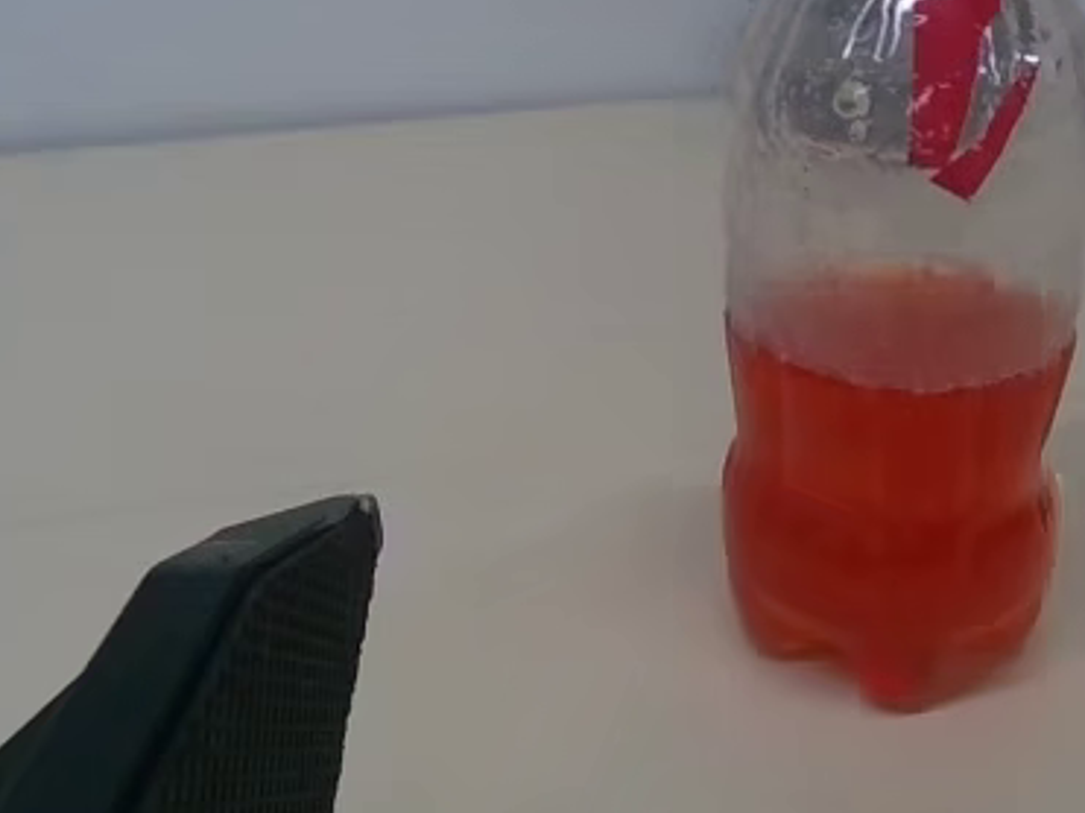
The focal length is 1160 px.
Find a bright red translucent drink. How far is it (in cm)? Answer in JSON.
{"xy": [890, 492], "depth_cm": 19.8}
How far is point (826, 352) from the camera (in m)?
0.190
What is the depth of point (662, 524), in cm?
26.7
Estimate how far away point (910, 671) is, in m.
0.214
